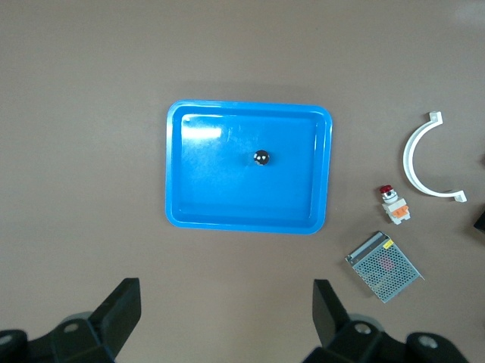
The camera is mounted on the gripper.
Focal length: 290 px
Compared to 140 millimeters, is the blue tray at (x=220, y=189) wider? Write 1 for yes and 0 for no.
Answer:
1
